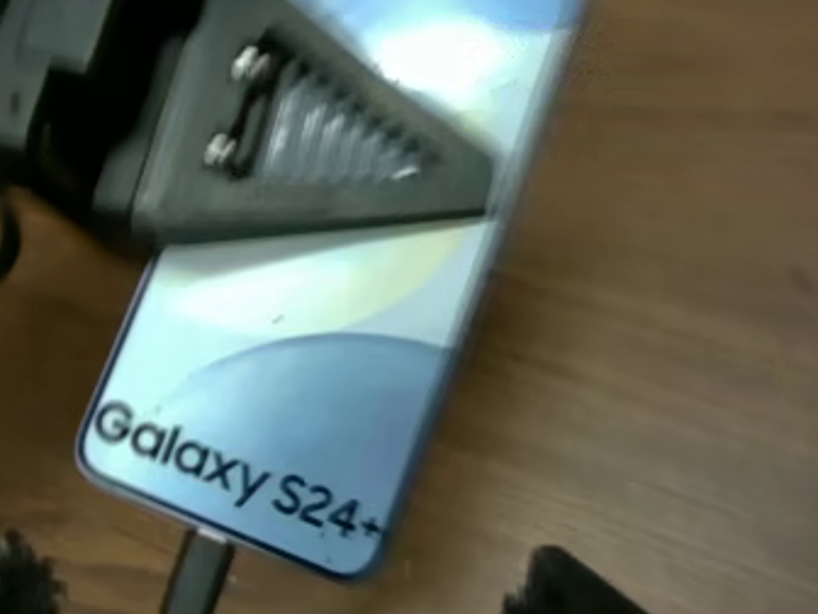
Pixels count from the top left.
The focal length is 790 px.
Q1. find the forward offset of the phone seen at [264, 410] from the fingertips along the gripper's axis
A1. About 0.084 metres

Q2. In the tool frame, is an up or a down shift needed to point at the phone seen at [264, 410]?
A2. Down

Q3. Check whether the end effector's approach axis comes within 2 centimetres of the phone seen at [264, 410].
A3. No

